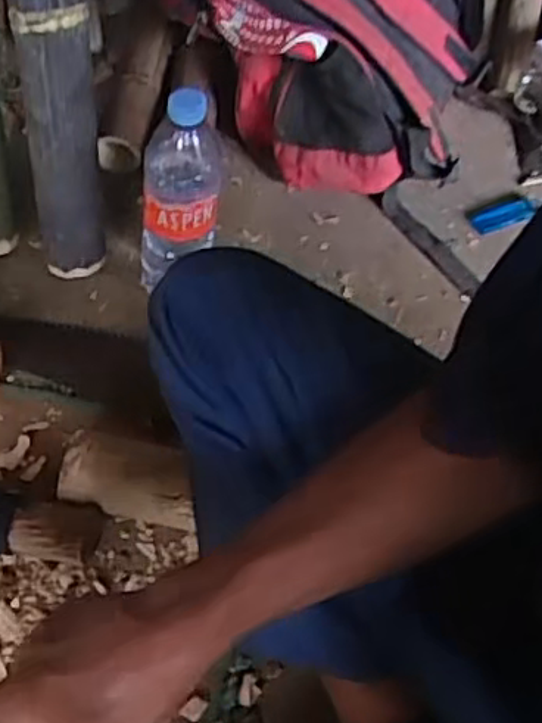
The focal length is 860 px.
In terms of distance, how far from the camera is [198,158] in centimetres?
78.3

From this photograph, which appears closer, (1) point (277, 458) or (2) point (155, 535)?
(1) point (277, 458)

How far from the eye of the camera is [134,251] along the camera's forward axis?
2.955 feet

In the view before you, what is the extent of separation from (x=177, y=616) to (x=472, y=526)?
0.507ft

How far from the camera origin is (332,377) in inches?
21.54

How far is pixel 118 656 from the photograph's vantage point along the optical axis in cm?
43.1

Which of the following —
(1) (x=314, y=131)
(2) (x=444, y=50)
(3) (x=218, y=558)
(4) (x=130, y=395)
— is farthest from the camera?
(2) (x=444, y=50)

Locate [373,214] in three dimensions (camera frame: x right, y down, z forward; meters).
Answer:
(0.107, -0.158, 0.965)

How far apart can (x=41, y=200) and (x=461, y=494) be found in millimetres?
540

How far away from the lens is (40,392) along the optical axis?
0.795m

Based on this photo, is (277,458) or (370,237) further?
(370,237)

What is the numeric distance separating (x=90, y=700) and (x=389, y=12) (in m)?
0.803

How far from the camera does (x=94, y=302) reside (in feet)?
2.825

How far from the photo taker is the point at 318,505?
0.455m

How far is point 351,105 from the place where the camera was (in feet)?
2.859

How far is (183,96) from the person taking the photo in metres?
0.696

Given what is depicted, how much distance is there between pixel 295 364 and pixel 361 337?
47mm

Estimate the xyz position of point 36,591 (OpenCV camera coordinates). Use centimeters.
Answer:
(-19.3, 19.0, 68.4)

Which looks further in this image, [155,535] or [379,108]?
[379,108]

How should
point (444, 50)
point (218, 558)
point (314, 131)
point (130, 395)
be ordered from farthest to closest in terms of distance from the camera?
point (444, 50)
point (314, 131)
point (130, 395)
point (218, 558)

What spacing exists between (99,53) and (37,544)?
652mm

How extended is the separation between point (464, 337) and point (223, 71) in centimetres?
58.8

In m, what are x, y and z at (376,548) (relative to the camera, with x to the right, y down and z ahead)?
(0.052, 0.095, 0.445)
